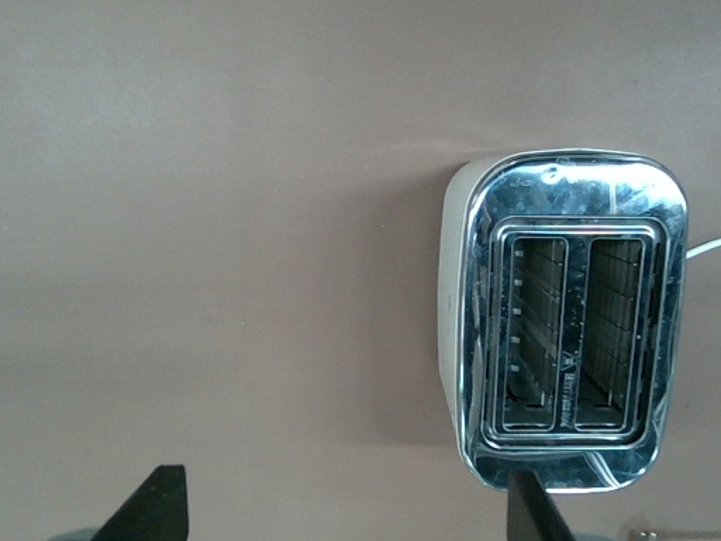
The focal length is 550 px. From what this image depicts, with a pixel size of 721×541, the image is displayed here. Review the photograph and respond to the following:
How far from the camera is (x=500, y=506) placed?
589 mm

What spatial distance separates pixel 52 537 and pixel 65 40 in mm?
529

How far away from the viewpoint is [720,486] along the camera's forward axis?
57.2 cm

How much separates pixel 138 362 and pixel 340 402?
214 millimetres

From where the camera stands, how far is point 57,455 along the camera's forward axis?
601 millimetres

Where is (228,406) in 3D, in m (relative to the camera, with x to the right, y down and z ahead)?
(-0.139, 0.144, 0.581)

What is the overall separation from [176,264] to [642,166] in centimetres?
42.7

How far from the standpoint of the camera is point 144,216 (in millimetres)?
548

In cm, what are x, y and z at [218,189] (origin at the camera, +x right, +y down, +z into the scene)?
(-13.7, -7.9, 53.9)

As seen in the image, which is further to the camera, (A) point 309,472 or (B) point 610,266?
(A) point 309,472

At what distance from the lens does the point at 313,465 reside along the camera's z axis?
1.935ft

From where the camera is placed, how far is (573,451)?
38.0 centimetres

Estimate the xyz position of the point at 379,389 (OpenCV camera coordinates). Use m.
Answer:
(0.020, 0.125, 0.570)

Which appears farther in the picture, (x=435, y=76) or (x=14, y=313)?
(x=14, y=313)

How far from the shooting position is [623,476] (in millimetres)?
381

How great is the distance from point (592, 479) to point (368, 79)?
1.281 feet

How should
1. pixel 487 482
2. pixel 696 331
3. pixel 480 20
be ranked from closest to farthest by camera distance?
pixel 487 482, pixel 480 20, pixel 696 331

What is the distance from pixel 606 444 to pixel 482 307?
136 millimetres

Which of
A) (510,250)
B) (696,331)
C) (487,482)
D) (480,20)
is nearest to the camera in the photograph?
(510,250)

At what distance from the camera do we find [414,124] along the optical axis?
0.52 m

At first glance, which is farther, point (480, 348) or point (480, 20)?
point (480, 20)

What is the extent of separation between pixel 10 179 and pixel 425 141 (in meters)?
0.41

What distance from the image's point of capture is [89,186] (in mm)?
545
